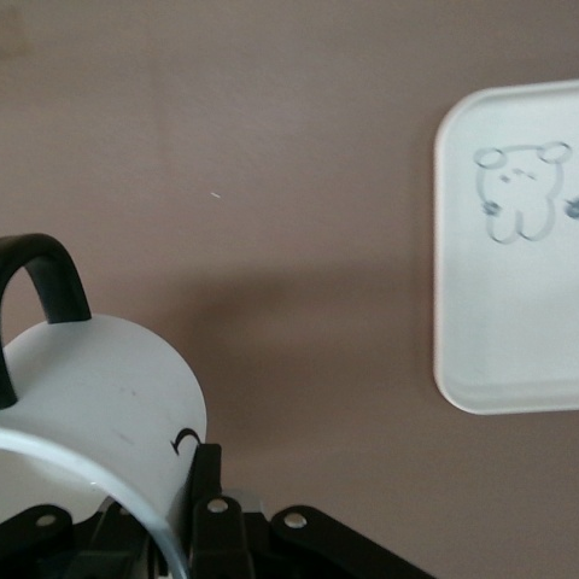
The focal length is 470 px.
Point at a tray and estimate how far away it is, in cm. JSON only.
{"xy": [519, 151], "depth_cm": 30.4}
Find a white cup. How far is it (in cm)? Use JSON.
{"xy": [105, 421], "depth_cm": 12.6}
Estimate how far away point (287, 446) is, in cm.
35.8
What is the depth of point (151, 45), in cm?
30.5
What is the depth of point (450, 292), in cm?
32.5
